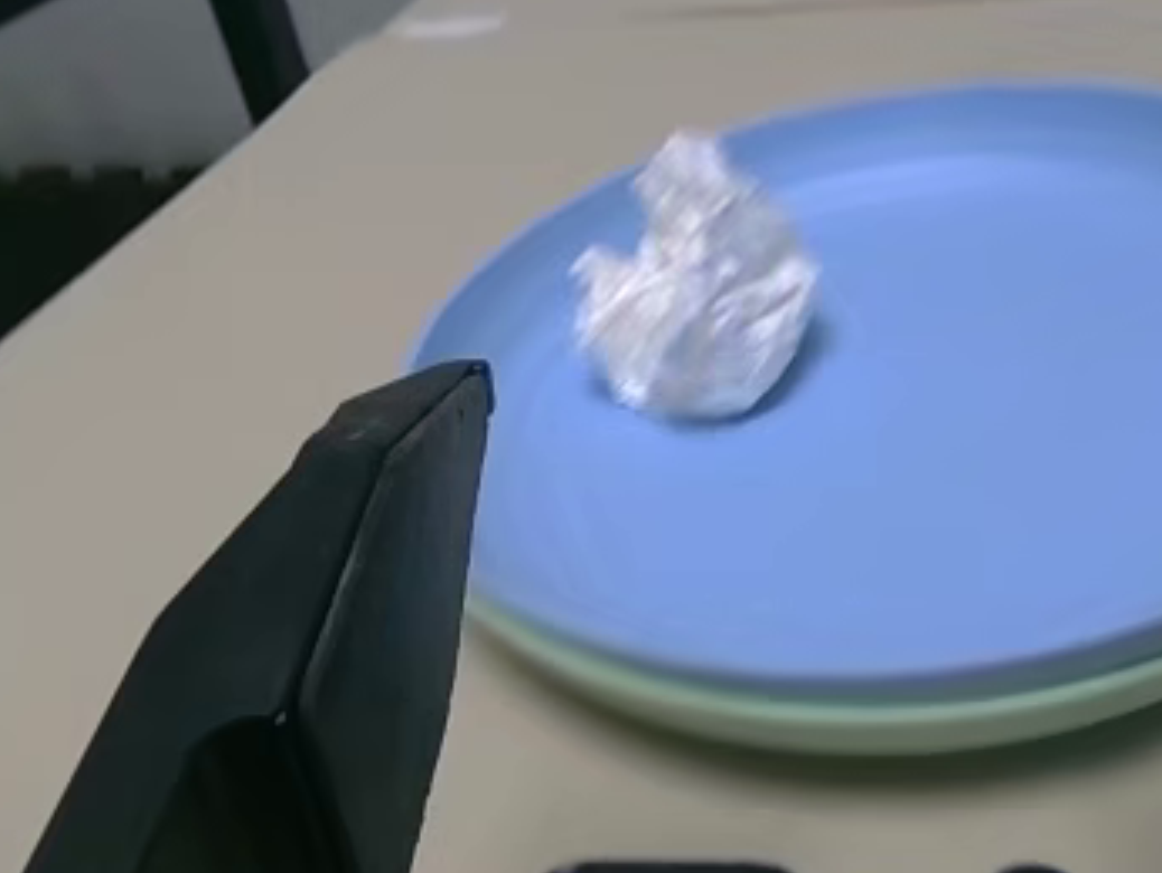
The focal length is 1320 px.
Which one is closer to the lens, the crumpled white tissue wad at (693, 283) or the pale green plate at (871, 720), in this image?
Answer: The pale green plate
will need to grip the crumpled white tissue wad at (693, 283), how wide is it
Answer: About 50 millimetres
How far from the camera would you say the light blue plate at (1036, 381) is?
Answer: About 262 millimetres
